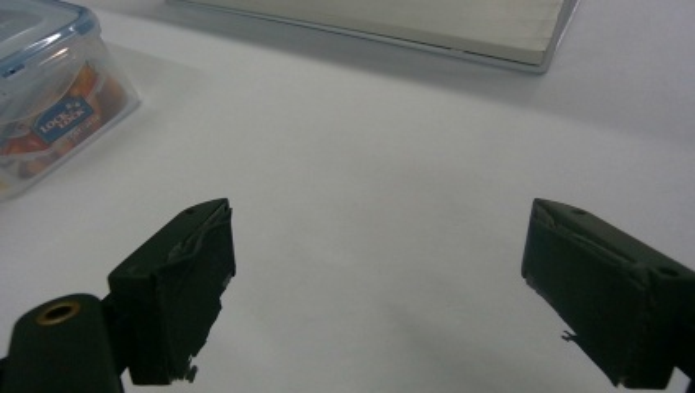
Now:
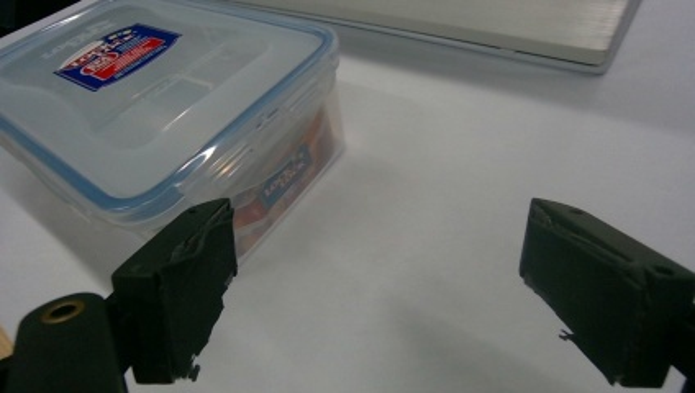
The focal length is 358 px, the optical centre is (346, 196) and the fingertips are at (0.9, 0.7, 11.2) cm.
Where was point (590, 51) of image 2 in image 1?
[528, 51]
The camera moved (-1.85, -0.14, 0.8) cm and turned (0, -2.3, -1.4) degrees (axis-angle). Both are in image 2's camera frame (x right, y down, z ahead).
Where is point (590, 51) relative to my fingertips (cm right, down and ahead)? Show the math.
In image 1: (528, 51)
Lens distortion: small
With the camera's turn undone = (528, 51) rotated by (0, 2.3, 1.4) degrees = (550, 53)
Parallax in x = 550 - 590 = -40 px
Pixels from centre = 550 - 346 = 204 px
Depth = (focal length · move right - pixels from centre · move ahead) / parallax = (358 · (-1.85) - 204 · 0.8) / (-40) = (-662.3 - 163.2) / (-40) = -825.5 / (-40) = 20.6 cm
Right of the camera ≈ 14.2 cm
Down from the camera ≈ -8.4 cm
From the fingertips = (right, down, depth) - fingertips = (14.2, -8.4, 20.6) - (0.9, 0.7, 11.2) = (13.3, -9.1, 9.4) cm
Would the fingertips close on that exact spot? no
